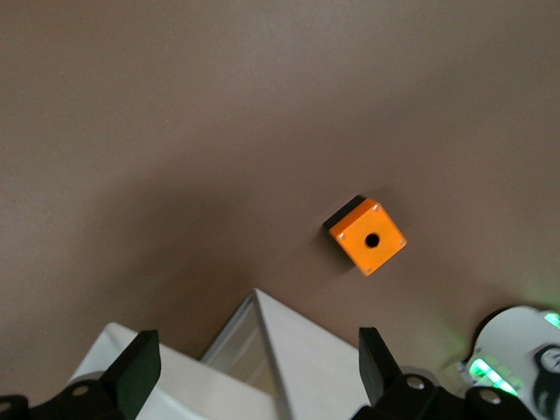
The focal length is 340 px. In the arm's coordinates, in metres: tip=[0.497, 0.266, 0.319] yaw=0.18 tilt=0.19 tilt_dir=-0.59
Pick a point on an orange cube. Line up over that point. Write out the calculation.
Orange cube: at (368, 237)
Spot straight below the gripper: (240, 198)
Error right in the image ≈ 0.173 m
Error up in the image ≈ -0.053 m
Image right, in the arm's axes = (cos(yaw), sin(yaw)) = (cos(0.18), sin(0.18)) = (0.984, 0.179)
Image up, in the arm's axes = (-sin(yaw), cos(yaw)) = (-0.179, 0.984)
Move = error right * image right + error up * image up = 0.173 * (0.984, 0.179) + (-0.053) * (-0.179, 0.984) = (0.180, -0.021) m
Target = tip + move = (0.497, 0.266) + (0.180, -0.021) = (0.677, 0.245) m
Distance to move = sqrt(0.180^2 + (-0.021)^2) = 0.181 m
Lined up already (within 0.02 m)? 0.181 >= 0.02, so no
